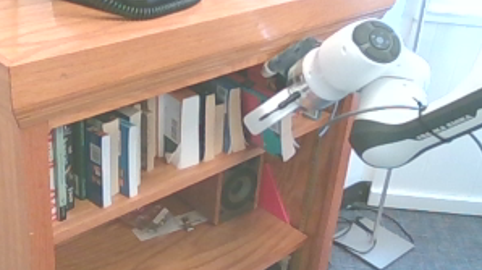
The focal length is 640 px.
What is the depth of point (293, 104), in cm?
101.2
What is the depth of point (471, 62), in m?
0.762
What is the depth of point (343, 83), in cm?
91.9
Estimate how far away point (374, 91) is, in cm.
91.9
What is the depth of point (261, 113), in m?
1.012
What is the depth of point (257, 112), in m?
1.016
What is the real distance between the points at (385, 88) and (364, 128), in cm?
7.7
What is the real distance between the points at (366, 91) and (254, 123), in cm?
18.5
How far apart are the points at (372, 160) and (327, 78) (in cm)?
13.6
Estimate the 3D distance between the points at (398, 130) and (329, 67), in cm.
14.1
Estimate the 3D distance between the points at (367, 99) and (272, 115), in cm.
15.0
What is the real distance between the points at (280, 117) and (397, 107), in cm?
17.8
